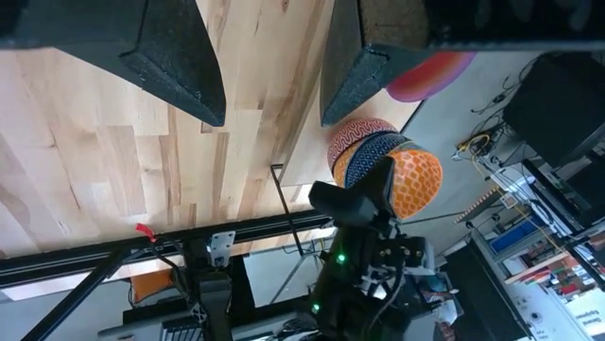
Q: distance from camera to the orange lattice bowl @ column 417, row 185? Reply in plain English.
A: As far as I can tell, the orange lattice bowl @ column 417, row 185 is 42.0 centimetres from the camera.
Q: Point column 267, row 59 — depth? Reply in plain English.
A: The camera sees point column 267, row 59 at a depth of 39.3 centimetres.
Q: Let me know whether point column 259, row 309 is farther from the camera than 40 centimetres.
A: Yes.
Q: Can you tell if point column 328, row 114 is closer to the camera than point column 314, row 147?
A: Yes.
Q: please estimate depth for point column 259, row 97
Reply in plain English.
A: The estimated depth of point column 259, row 97 from the camera is 43.3 centimetres.
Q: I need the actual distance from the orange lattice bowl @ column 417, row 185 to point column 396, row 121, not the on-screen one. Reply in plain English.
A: Measured point to point, the orange lattice bowl @ column 417, row 185 and point column 396, row 121 are 13.9 centimetres apart.
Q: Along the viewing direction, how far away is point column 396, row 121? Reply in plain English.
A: Looking through the camera, point column 396, row 121 is about 51.5 centimetres away.
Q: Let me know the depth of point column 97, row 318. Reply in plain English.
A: The camera sees point column 97, row 318 at a depth of 247.2 centimetres.
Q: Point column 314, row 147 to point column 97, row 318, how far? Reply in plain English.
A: The segment joining point column 314, row 147 and point column 97, row 318 has a length of 288.6 centimetres.
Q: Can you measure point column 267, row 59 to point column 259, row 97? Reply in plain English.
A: The actual distance between point column 267, row 59 and point column 259, row 97 is close to 5.8 centimetres.
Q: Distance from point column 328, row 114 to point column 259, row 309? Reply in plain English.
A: The estimated distance from point column 328, row 114 to point column 259, row 309 is 99.1 centimetres.
